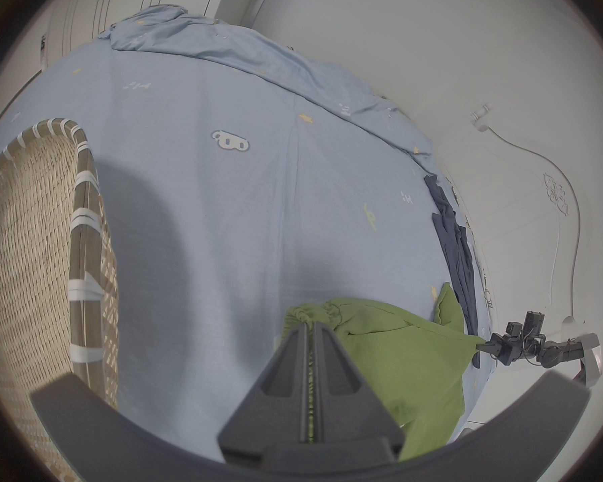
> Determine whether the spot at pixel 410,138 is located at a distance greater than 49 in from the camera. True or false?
False.
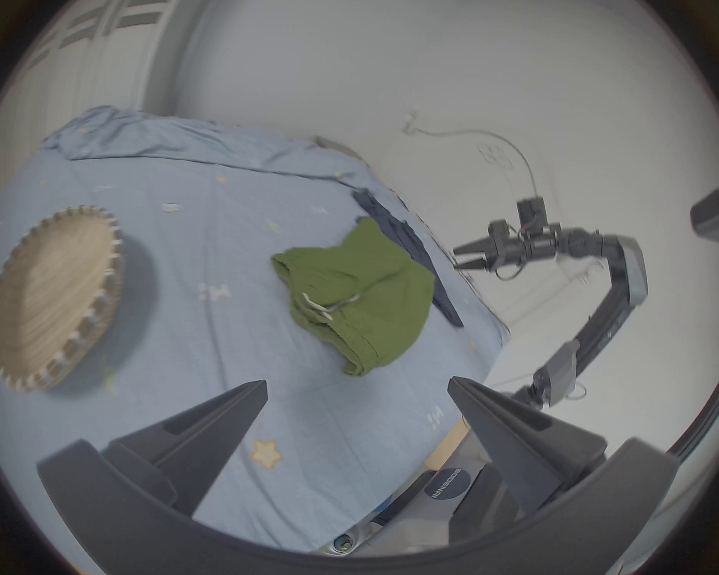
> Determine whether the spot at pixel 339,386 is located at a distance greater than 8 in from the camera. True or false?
True.
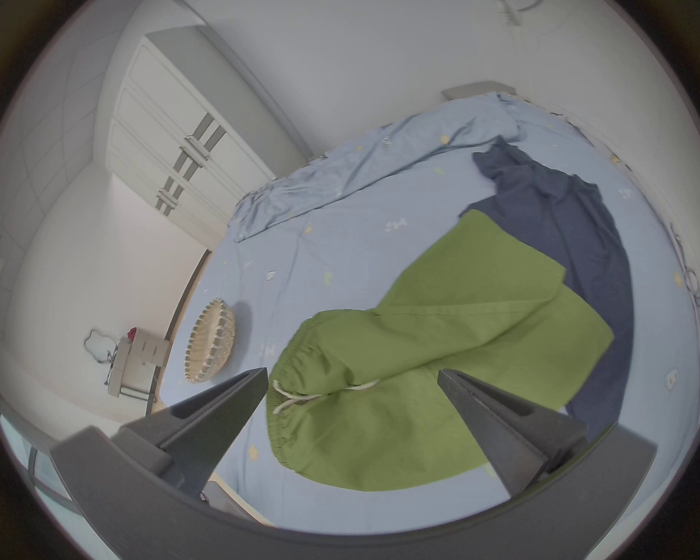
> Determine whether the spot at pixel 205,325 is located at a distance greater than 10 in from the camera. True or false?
True.
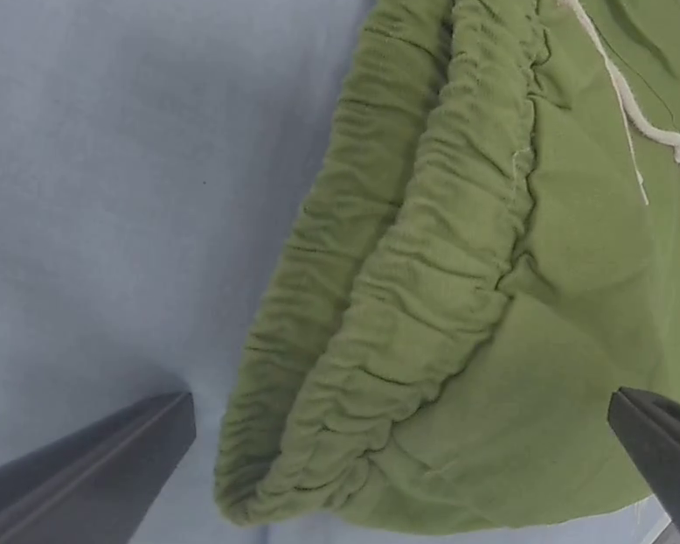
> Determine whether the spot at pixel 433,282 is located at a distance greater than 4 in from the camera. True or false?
False.
